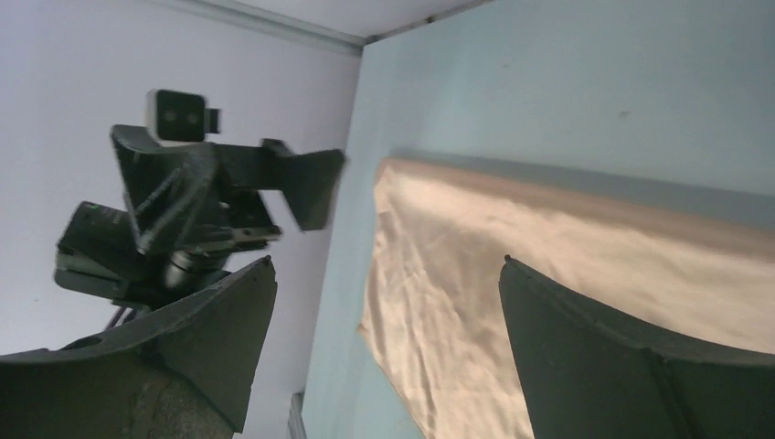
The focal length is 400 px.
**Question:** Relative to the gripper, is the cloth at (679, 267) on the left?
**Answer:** no

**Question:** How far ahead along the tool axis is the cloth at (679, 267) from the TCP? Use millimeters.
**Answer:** 13

